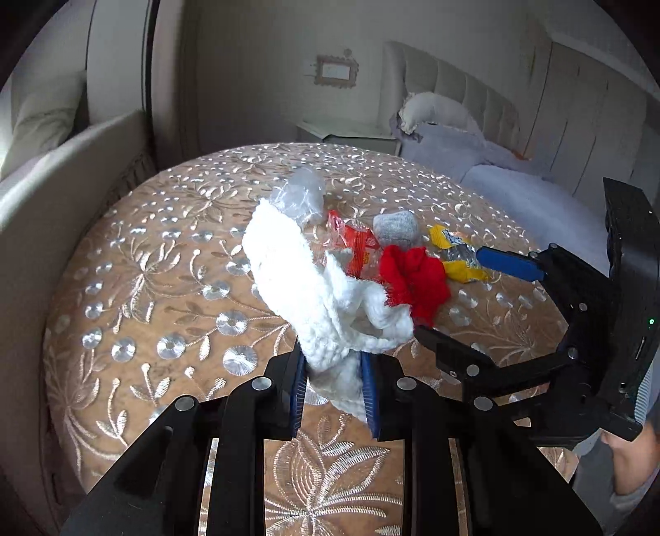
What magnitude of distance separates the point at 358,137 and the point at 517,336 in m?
1.179

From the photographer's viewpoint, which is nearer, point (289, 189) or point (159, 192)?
point (289, 189)

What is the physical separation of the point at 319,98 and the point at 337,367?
5.024 ft

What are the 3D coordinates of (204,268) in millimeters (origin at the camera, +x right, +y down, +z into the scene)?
(-122, -8, 224)

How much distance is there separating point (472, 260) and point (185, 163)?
1.723 feet

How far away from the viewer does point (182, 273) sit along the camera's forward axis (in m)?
0.215

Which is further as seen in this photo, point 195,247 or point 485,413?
point 195,247

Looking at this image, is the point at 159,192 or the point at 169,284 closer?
the point at 169,284

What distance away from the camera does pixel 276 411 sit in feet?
0.230

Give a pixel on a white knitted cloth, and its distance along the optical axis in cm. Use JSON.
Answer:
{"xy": [314, 289], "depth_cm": 9.0}

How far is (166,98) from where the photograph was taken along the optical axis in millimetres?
533

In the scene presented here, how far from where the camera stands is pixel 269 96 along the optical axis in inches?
42.47

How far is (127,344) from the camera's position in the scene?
151 millimetres

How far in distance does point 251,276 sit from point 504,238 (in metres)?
0.396

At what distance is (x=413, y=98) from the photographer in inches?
45.50

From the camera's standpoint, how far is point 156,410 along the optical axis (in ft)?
0.405

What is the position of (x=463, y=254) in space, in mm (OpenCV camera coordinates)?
(141, -23, 246)

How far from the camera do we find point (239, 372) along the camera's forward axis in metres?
0.159
